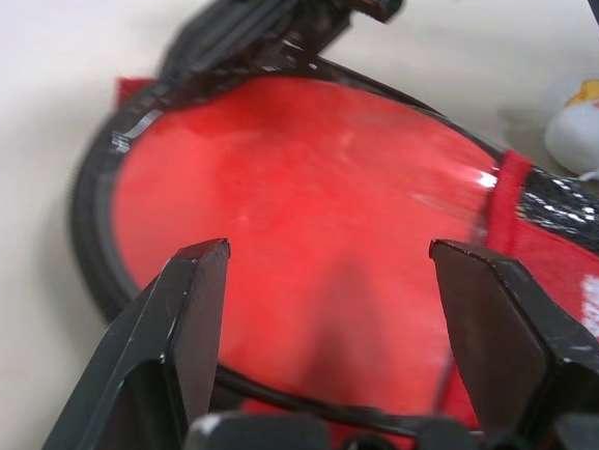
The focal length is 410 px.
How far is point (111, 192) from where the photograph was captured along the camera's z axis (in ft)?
0.475

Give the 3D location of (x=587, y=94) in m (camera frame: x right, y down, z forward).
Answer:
(0.169, -0.077, 0.233)

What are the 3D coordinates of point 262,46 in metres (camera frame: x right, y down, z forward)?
(-0.017, -0.083, 0.185)

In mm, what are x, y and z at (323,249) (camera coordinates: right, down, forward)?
(9, 9, 150)

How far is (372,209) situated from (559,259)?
0.079 metres

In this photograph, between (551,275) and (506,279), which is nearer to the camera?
(506,279)

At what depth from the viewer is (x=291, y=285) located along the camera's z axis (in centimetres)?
13.7

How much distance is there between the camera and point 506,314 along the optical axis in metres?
0.070

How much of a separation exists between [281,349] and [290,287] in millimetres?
23

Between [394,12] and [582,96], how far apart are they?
0.467 ft

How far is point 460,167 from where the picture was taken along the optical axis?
0.188m

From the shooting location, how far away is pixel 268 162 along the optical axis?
0.569ft

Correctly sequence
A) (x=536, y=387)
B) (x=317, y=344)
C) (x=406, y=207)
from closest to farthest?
(x=536, y=387) < (x=317, y=344) < (x=406, y=207)

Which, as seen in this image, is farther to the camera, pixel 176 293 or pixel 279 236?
pixel 279 236

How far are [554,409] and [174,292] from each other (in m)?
0.065

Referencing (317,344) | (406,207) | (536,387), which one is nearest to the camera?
(536,387)

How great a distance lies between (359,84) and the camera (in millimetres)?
220

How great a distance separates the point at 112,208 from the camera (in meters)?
0.141

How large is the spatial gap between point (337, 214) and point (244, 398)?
8.0 cm

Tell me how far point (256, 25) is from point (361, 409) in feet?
0.510

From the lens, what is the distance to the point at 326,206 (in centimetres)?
16.5

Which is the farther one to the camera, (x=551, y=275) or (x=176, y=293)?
(x=551, y=275)

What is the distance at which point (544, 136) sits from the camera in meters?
0.255
